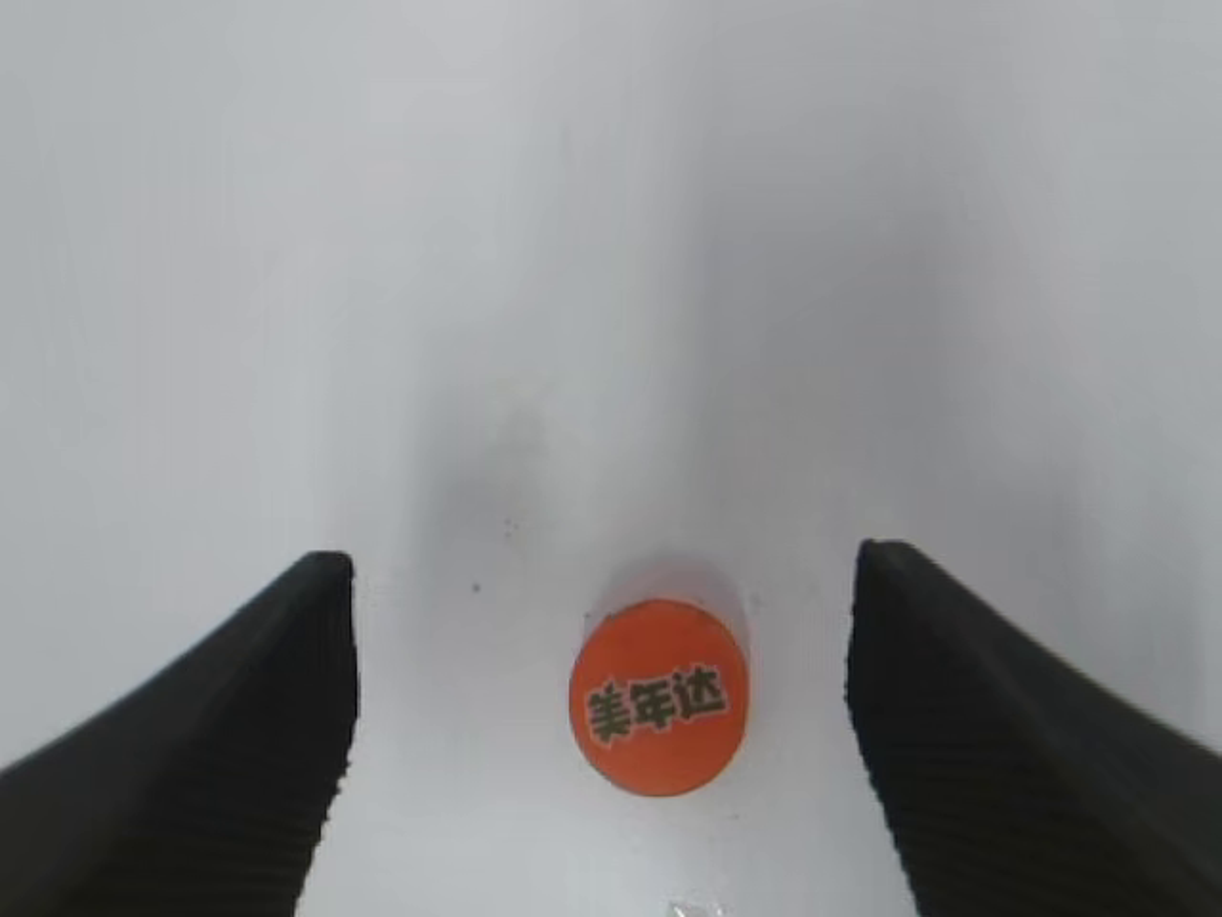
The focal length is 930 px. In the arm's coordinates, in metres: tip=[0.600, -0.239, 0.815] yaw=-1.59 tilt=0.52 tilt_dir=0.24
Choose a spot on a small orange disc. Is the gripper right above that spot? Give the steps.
Small orange disc: at (659, 673)
Going straight down, the gripper lands at: (634, 591)
Error right in the picture ≈ 0.004 m
Error up in the picture ≈ -0.012 m
Picture right, in the arm's axes = (cos(yaw), sin(yaw)) = (cos(-1.59), sin(-1.59)) = (-0.019, -1.000)
Picture up, in the arm's axes = (-sin(yaw), cos(yaw)) = (1.000, -0.019)
Move = error right × picture right + error up × picture up = 0.004 × (-0.019, -1.000) + (-0.012) × (1.000, -0.019) = (-0.012, -0.004) m
New position = tip + move = (0.600, -0.239) + (-0.012, -0.004) = (0.588, -0.243) m
Distance to move = √((-0.012)² + (-0.004)²) = 0.013 m
Lined up (within 0.02 m)? 0.013 < 0.02, so yes
